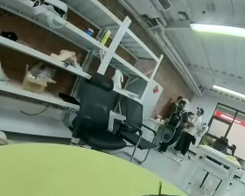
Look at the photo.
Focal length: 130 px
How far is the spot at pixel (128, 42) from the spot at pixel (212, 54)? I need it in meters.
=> About 2.204 meters.
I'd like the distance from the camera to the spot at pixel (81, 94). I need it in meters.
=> The depth is 1.738 meters.
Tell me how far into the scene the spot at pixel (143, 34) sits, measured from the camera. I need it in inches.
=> Somewhere near 121.3 inches.
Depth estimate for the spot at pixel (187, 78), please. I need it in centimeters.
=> That's 437.8 centimeters.
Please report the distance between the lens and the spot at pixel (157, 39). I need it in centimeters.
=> Approximately 314.1 centimeters.
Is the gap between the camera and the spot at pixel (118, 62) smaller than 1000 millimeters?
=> No.
